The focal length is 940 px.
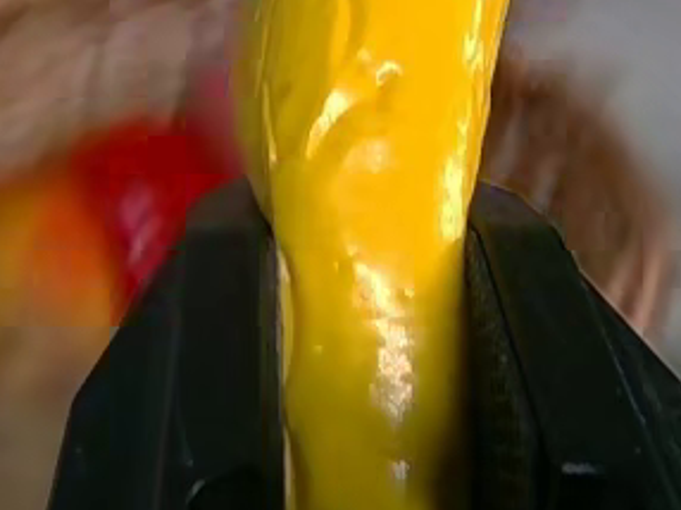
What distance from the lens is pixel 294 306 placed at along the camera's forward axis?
0.241 feet

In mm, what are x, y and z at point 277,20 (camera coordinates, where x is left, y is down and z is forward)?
(6, -21, 81)

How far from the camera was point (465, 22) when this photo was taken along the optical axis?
80 millimetres

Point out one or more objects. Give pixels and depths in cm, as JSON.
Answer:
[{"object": "banana", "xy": [403, 86], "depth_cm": 7.8}]

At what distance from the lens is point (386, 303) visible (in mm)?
74

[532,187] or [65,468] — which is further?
[532,187]

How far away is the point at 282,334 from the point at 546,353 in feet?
0.064

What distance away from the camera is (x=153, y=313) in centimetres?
6.7

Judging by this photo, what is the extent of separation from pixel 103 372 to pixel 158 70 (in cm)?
21.7

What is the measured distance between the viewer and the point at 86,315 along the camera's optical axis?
0.221 meters

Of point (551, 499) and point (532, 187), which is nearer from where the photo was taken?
point (551, 499)

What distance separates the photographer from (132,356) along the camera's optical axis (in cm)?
6.4

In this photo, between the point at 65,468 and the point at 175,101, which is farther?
the point at 175,101

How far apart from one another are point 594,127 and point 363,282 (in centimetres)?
19.8

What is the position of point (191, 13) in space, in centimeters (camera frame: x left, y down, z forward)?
(4.4, -7.2, 27.1)

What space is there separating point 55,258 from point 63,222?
0.013 meters

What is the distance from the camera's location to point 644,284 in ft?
0.688

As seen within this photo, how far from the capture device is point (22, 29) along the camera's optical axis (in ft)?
0.821
